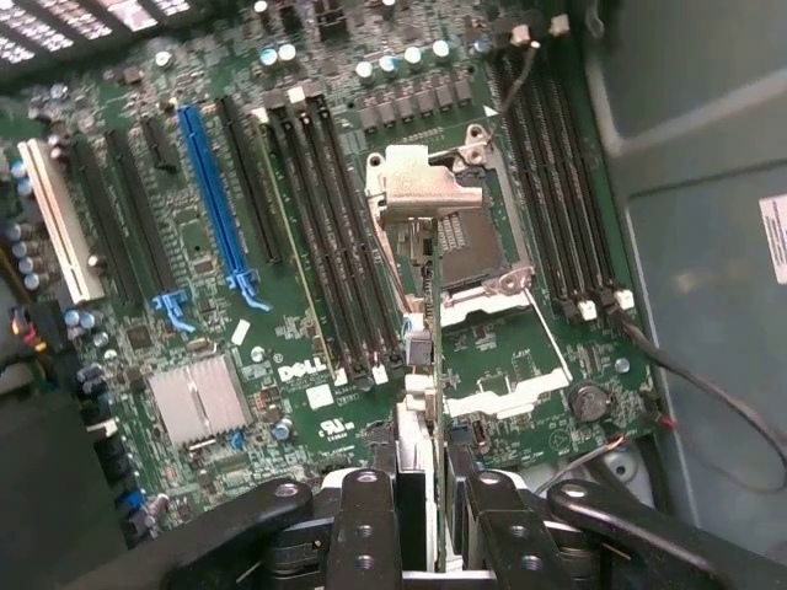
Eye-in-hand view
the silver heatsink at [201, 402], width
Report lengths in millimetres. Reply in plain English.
Looks like 45 mm.
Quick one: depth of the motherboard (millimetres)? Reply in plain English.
It's roughly 258 mm from the lens.
